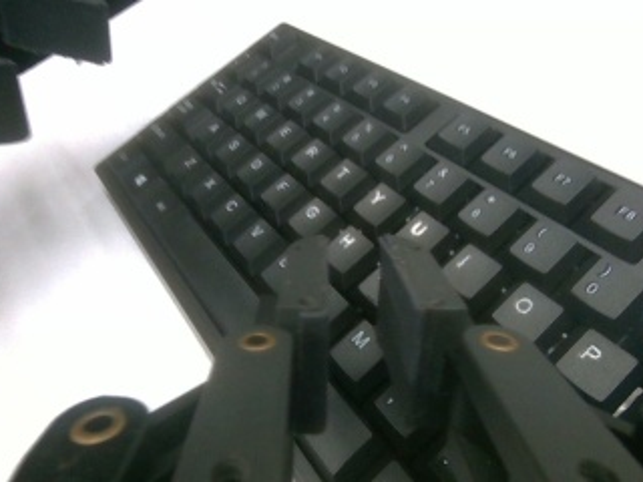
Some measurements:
Input: Is it the black keyboard at column 493, row 201 or pixel column 400, row 149 that's farther from the camera?
Output: pixel column 400, row 149
Input: For this photo, is pixel column 296, row 185 or pixel column 424, row 374 closer to the camera?
Output: pixel column 424, row 374
Input: Let me know how far beyond pixel column 354, row 356 pixel column 131, row 239 sits along the viewing direction. (Unit: metres)
Output: 0.079
Input: Now determine: pixel column 330, row 205 or pixel column 445, row 438, which is farther from the camera?
Output: pixel column 330, row 205
Input: How far from the black keyboard at column 493, row 201 is pixel column 445, row 438 in metres?
Output: 0.071
